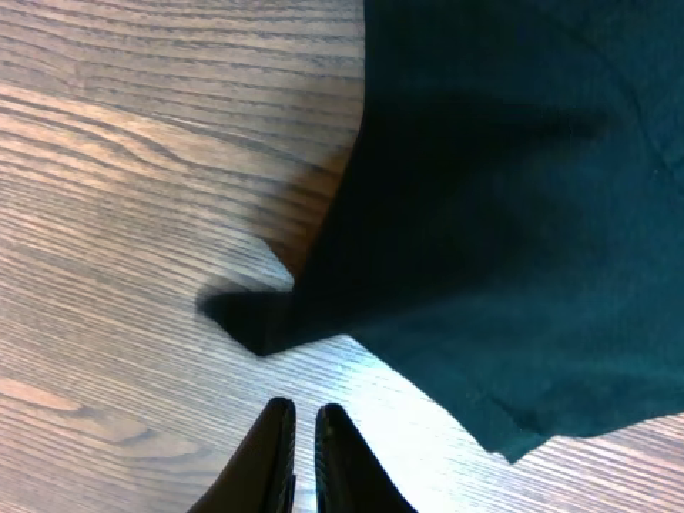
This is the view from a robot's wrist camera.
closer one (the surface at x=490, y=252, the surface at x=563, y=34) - the surface at x=563, y=34
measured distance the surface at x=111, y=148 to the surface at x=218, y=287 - 2.7 inches
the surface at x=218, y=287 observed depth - 7.5 inches
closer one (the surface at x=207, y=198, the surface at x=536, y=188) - the surface at x=536, y=188
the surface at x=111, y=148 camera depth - 6.7 inches
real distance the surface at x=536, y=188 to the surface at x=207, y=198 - 4.5 inches
